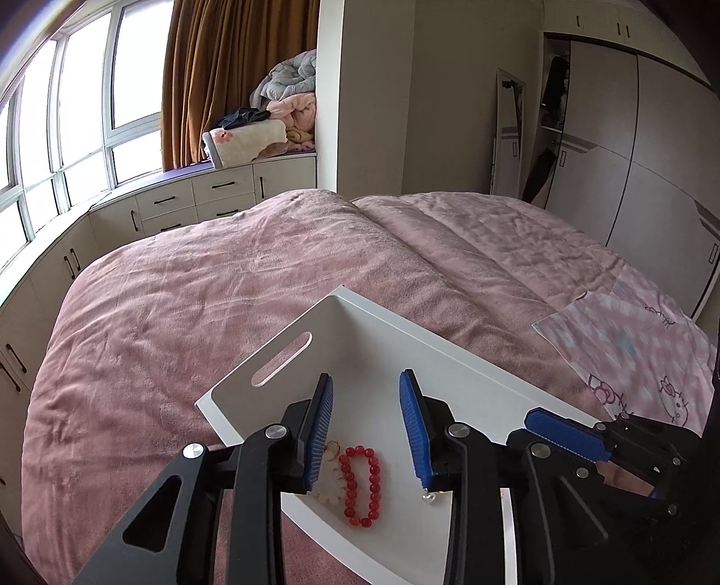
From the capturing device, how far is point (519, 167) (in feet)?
6.06

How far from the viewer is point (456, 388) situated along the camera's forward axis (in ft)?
0.77

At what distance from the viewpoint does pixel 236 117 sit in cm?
110.7

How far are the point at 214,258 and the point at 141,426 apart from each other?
0.36m

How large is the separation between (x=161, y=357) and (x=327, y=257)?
12.26 inches

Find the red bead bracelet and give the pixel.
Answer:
(360, 485)

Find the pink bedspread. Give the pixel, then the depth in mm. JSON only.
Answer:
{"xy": [225, 288], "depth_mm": 436}

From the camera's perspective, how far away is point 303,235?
1.696 feet

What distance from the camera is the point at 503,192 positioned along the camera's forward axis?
1.85 m

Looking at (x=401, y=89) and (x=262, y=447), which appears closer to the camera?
(x=262, y=447)

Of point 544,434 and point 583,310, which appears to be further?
point 583,310

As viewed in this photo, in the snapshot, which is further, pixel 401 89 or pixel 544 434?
pixel 401 89

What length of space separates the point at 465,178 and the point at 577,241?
1.13m

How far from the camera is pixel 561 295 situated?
0.50 m

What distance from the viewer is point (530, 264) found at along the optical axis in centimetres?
59.4

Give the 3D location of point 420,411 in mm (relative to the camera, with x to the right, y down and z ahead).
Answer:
(21, 36, 93)

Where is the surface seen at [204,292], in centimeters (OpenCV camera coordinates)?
(-27.7, -3.2, 42.8)

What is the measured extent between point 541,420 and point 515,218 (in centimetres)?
92.8

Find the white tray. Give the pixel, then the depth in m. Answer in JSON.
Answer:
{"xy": [432, 347], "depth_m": 0.226}

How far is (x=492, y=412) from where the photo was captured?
21.7cm
